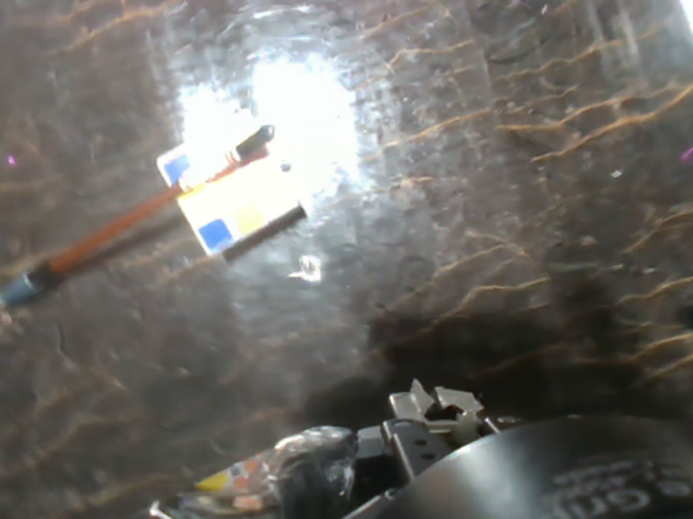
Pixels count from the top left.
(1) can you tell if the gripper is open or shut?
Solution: it's hard to tell for sure, since only part of the gripper is clearly visible.
(2) How far away from the viewer does point (468, 169) sit?
Solution: approximately 394 mm
(3) camera to point (673, 404) distance pls
Solution: approximately 406 mm
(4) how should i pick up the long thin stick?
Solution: grip it gently around the shaft
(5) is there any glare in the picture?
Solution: yes, strong glare on the shiny surface
(6) I need to know which is nearer the camera, the spot at (94, 248) or the spot at (233, 202).
Solution: the spot at (233, 202)
(7) How far apart are point (35, 150) and point (130, 131) in real space, point to point?
Solution: approximately 58 mm
